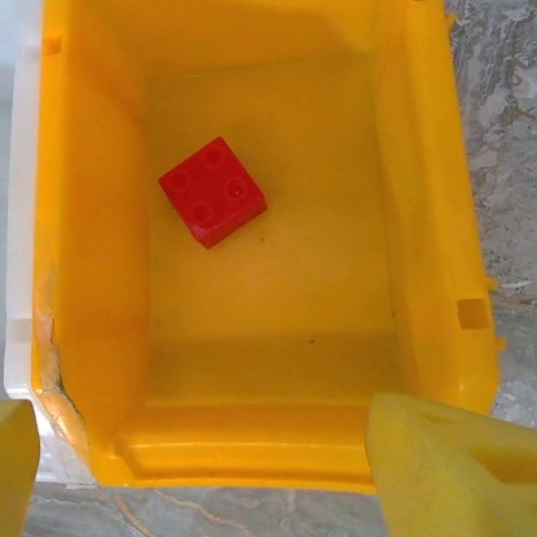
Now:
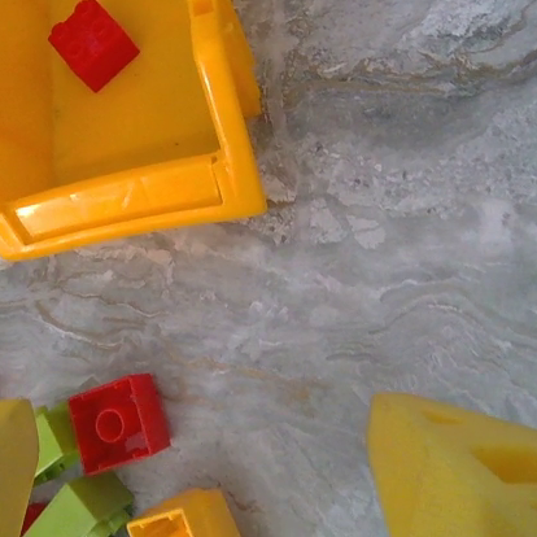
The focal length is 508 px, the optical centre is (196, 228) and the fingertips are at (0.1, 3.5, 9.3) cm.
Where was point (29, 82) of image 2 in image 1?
[132, 237]
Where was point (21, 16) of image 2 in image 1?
[125, 147]
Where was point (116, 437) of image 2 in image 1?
out of view
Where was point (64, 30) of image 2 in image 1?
[185, 182]
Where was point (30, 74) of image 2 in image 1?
[133, 225]
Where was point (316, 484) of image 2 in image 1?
out of view
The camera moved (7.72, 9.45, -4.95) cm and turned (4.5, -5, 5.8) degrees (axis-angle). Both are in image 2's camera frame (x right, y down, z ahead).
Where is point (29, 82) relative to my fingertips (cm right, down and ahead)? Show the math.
In image 1: (132, 237)
Lens distortion: small
Corrected for the turn = (132, 237) rotated by (-4.5, 5, -5.8) degrees = (180, 281)
Parallax in y = 281 - 82 = 199 px
Pixels from centre = 281 - 228 = 53 px
Depth = (focal length × move down - pixels from centre × move ahead) / parallax = (508 × 9.45 - 53 × (-4.95)) / 199 = (4800.6 - (-262.35)) / 199 = 5062.95 / 199 = 25.4 cm
Right of the camera = (x - centre x) × depth / focal length = (29 - 196) × 25.4 / 508 = -8.3 cm
Down from the camera = (y - centre y) × depth / focal length = (82 - 228) × 25.4 / 508 = -7.3 cm
From the fingertips = (right, down, depth) - fingertips = (-8.3, -7.3, 25.4) - (0.1, 3.5, 9.3) = (-8.4, -10.8, 16.1) cm
If I closed now, would that point be between the fingertips? no
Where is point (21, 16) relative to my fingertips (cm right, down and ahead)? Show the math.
In image 1: (125, 147)
Lens distortion: small
Corrected for the turn = (125, 147) rotated by (-4.5, 5, -5.8) degrees = (164, 193)
Parallax in y = 193 - 16 = 177 px
Pixels from centre = 193 - 228 = -35 px
Depth = (focal length × move down - pixels from centre × move ahead) / parallax = (508 × 9.45 - (-35) × (-4.95)) / 177 = (4800.6 - 173.25) / 177 = 4627.35 / 177 = 26.1 cm
Right of the camera ≈ -9.1 cm
Down from the camera ≈ -11.1 cm
From the fingertips = (right, down, depth) - fingertips = (-9.1, -11.1, 26.1) - (0.1, 3.5, 9.3) = (-9.2, -14.6, 16.8) cm
If I closed now, would that point be between the fingertips? no
